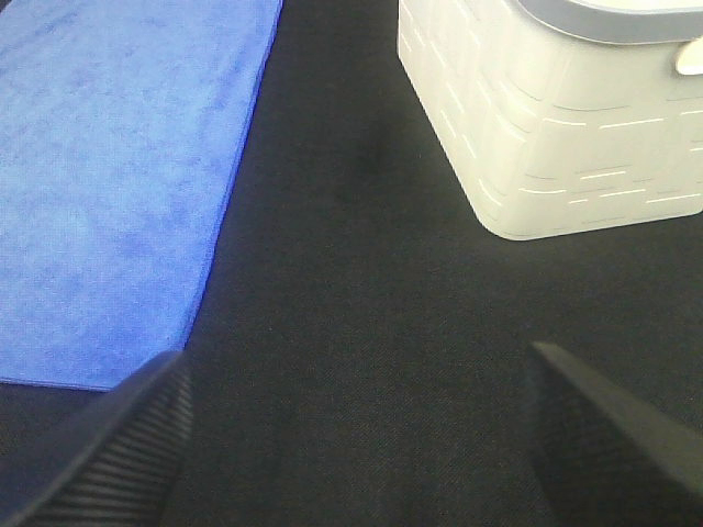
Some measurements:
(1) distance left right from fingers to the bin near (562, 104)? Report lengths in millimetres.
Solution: 133 millimetres right, more or less.
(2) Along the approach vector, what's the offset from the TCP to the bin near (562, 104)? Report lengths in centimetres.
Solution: 23.9 centimetres in the pointing direction.
